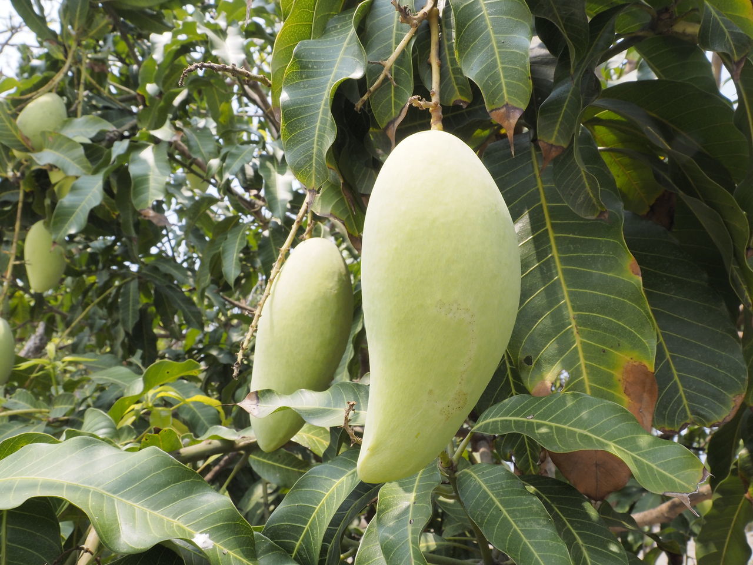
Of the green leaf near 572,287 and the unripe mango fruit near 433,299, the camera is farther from the green leaf.
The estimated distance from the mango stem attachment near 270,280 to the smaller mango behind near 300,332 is 5.0cm.
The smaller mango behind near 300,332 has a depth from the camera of 60.1cm.
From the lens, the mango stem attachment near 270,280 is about 63.3cm away.
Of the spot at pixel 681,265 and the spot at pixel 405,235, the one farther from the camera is the spot at pixel 681,265.
